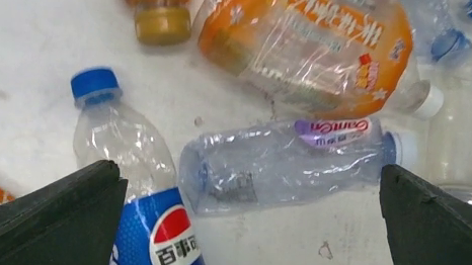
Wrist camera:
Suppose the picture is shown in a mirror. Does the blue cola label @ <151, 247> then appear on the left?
no
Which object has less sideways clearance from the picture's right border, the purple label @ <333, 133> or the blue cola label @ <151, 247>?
the purple label
